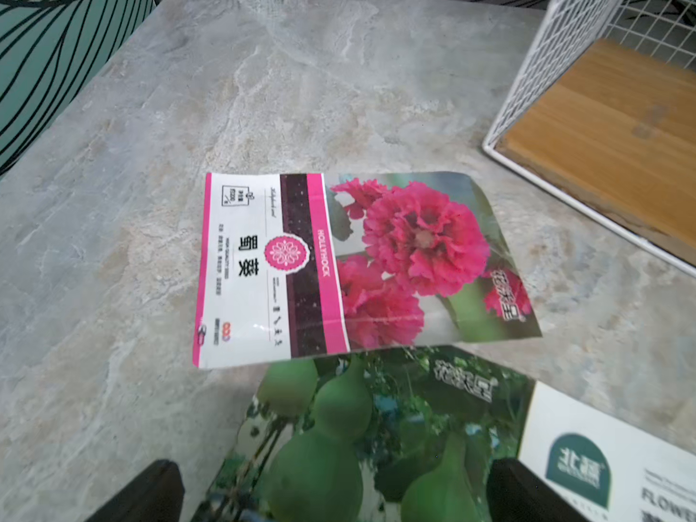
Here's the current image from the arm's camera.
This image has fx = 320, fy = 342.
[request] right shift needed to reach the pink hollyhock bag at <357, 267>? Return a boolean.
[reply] True
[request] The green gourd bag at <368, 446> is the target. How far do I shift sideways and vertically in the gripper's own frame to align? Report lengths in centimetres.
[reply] Right: 1.4 cm; down: 3.0 cm.
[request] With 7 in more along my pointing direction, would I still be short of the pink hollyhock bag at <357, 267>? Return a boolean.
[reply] False
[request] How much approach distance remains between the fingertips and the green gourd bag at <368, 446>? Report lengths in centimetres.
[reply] 3.2 cm.
